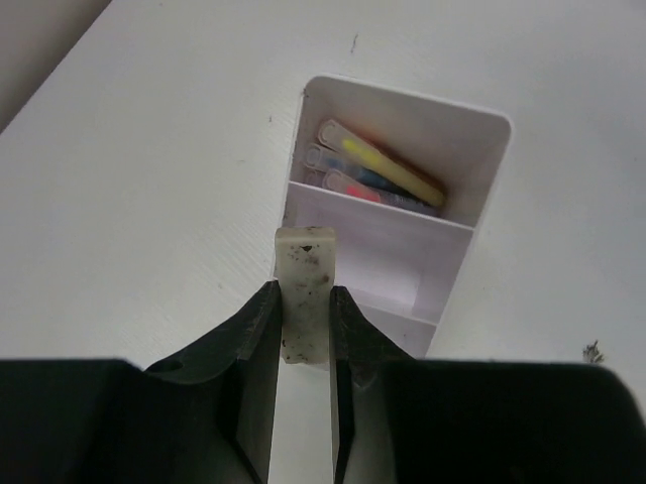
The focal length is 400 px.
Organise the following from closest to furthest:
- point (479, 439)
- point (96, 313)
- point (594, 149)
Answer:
1. point (479, 439)
2. point (594, 149)
3. point (96, 313)

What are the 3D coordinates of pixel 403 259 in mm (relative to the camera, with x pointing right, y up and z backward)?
(63, -8, -294)

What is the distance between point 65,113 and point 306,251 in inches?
12.47

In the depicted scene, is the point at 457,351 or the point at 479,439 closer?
the point at 479,439

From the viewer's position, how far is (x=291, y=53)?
0.316 meters

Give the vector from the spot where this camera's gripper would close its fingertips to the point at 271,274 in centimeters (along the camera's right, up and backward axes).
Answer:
(-3.1, -0.3, -15.2)

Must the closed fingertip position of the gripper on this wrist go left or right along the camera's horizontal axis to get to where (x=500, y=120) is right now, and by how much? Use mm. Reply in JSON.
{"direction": "right", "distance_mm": 82}

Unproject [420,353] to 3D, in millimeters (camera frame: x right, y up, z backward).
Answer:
(57, -59, -221)

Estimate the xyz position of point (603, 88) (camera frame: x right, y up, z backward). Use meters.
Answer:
(0.209, 0.118, -0.286)

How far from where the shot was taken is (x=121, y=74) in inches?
13.06

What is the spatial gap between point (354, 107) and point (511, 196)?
16.1 centimetres

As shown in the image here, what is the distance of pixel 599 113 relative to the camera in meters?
0.286

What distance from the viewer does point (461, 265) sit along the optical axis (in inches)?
7.46

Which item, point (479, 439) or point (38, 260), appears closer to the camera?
point (479, 439)

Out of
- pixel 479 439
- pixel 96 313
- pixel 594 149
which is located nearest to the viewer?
pixel 479 439

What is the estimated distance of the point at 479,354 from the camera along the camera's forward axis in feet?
0.941

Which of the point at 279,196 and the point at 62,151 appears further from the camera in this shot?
the point at 62,151

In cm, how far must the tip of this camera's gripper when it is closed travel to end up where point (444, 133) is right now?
10.7

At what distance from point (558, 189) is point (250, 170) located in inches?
9.14

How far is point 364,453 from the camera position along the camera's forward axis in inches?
1.88

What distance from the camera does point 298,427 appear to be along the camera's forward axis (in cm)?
29.8

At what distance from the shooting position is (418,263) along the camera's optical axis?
292 millimetres

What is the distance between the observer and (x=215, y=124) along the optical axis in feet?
1.049

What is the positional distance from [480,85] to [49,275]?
1.246ft

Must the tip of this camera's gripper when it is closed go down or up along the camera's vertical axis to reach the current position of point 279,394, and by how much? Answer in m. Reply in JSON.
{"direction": "down", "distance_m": 0.095}

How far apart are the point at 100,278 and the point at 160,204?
0.262 ft

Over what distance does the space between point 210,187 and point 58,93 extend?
16.4 cm
